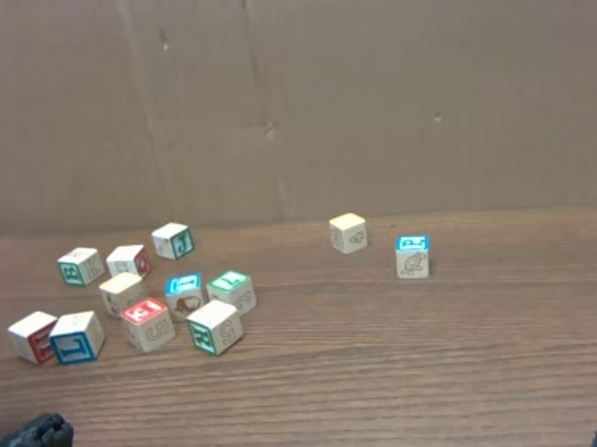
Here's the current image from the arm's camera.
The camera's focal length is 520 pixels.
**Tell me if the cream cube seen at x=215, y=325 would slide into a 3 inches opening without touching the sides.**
yep

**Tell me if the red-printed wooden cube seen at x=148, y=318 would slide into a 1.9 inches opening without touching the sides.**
yep

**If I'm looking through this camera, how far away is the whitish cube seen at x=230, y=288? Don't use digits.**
eighteen inches

